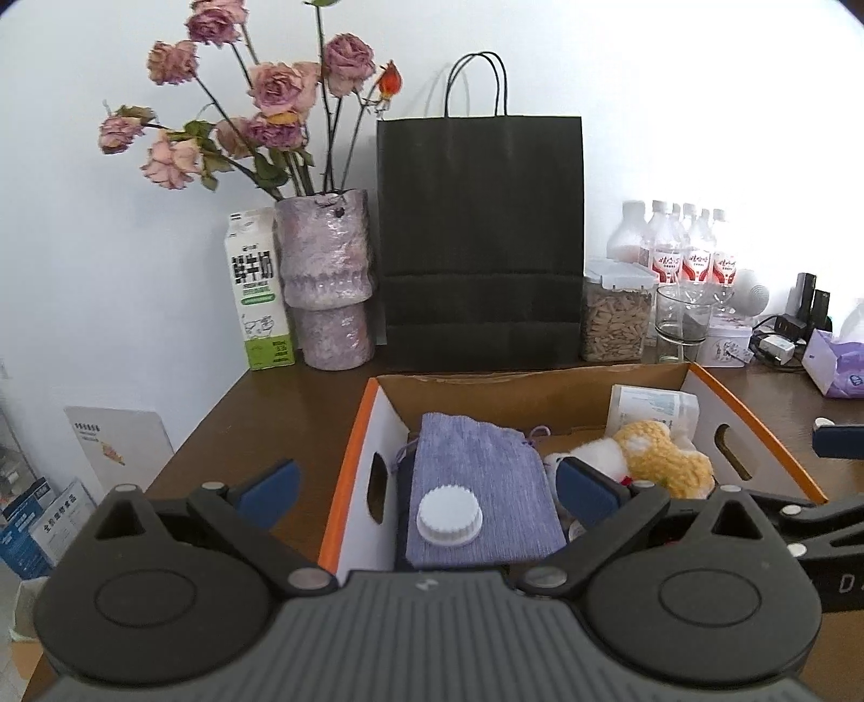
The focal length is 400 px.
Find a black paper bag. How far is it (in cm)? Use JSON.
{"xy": [481, 201], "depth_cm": 45.5}
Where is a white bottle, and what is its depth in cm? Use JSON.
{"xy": [700, 247], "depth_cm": 51.1}
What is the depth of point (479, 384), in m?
0.371
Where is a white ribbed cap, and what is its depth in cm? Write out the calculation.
Location: (448, 515)
Opposite edges: (417, 515), (482, 515)
Size in the image = 482 - 417 = 65 px
Actual size ≈ 4.0 cm
Distance = focal length · actual size / size in the image = 400 · 4.0 / 65 = 24.6 cm
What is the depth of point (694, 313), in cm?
51.1
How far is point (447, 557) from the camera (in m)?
0.218
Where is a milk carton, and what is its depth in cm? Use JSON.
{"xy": [250, 244], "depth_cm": 50.2}
